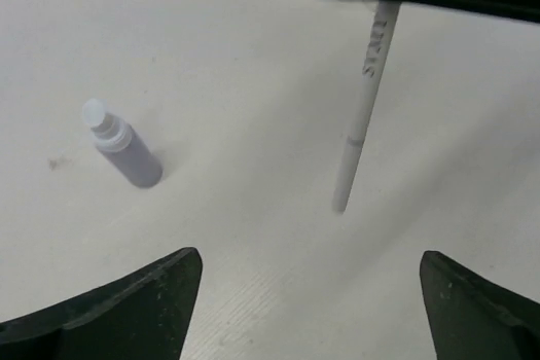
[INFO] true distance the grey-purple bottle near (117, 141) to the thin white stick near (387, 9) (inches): 9.8
